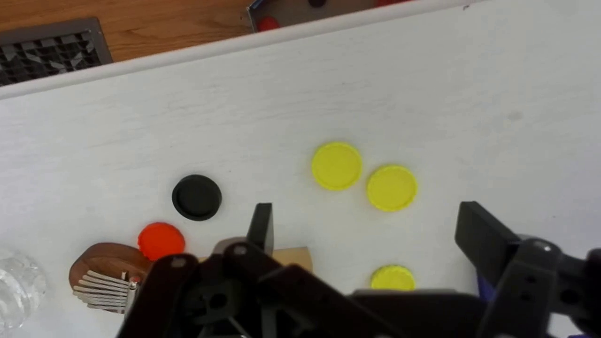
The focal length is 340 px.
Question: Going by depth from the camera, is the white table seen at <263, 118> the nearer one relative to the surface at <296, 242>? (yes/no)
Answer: Yes.

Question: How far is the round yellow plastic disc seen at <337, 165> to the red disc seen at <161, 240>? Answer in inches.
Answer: 5 inches.

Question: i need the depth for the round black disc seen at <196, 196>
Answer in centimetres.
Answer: 23 centimetres.

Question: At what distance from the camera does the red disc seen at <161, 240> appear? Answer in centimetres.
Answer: 24 centimetres.

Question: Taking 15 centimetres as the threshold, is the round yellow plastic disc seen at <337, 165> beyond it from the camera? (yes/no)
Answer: Yes.

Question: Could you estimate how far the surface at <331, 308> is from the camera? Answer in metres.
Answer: 0.08 metres.

